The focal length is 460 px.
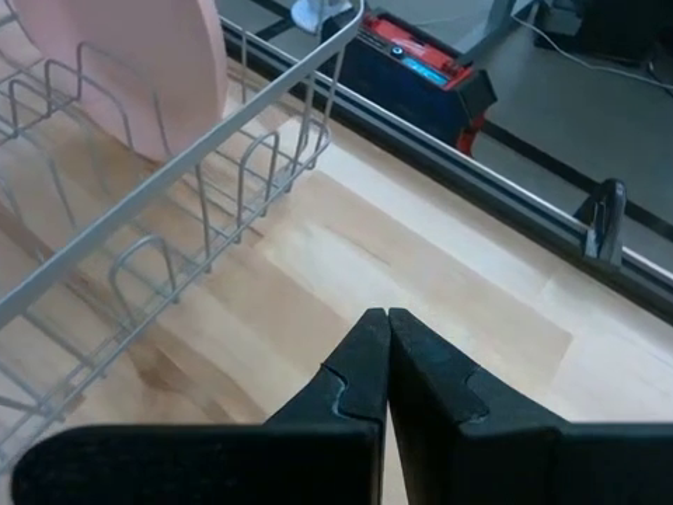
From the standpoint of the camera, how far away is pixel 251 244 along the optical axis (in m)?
0.324

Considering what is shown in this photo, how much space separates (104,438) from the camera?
0.036 metres

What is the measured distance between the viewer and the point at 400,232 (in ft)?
1.107

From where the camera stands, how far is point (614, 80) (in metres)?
1.840

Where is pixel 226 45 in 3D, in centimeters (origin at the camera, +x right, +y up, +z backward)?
(-10.4, 19.7, -43.5)

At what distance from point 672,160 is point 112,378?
194.5 centimetres

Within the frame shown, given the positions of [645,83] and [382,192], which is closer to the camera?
[382,192]

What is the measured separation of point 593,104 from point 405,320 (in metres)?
2.027

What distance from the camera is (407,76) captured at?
3.884 feet

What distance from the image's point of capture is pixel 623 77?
1850 mm

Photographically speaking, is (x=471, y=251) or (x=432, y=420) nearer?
(x=432, y=420)

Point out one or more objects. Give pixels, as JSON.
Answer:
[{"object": "rack", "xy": [201, 171]}]

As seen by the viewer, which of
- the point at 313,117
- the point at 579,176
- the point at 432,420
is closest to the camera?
the point at 432,420

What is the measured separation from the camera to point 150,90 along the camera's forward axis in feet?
1.051

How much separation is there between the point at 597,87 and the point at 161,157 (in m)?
1.981

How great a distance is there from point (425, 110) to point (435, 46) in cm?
18.1

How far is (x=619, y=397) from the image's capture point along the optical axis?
10.81 inches

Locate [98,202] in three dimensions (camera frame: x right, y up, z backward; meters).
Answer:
(-0.173, 0.036, -0.338)
